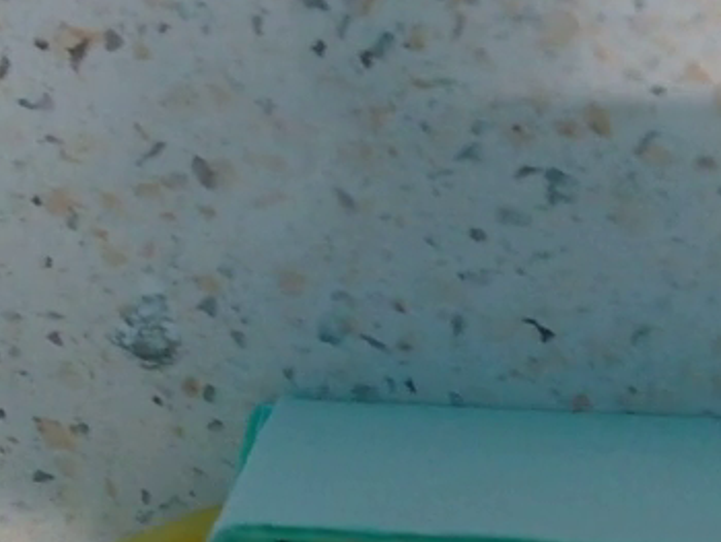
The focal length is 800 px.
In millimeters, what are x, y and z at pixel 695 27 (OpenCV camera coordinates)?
(31, -23, 79)

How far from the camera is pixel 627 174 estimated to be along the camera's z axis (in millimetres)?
82

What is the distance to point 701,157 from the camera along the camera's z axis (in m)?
0.081

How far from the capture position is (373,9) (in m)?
0.080

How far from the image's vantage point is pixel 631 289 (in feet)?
0.279

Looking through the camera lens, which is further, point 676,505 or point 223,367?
point 223,367

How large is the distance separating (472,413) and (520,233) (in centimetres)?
2.0

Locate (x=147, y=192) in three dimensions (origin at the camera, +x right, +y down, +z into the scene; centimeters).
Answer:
(-2.3, -0.9, 8.6)

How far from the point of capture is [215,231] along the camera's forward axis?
0.087 metres

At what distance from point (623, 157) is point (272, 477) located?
0.046 meters

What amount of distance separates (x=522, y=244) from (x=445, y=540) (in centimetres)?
3.3

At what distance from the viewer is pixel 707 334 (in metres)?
0.086

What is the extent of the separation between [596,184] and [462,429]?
28 millimetres

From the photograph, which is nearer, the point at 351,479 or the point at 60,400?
the point at 351,479

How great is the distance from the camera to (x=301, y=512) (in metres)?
0.065

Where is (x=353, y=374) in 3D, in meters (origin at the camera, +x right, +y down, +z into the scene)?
(-0.001, 0.011, 0.090)

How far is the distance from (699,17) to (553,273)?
0.028 m

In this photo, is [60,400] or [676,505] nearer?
[676,505]

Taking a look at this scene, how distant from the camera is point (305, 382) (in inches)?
3.55

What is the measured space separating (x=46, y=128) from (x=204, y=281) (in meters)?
0.024

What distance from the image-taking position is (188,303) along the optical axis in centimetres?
8.9
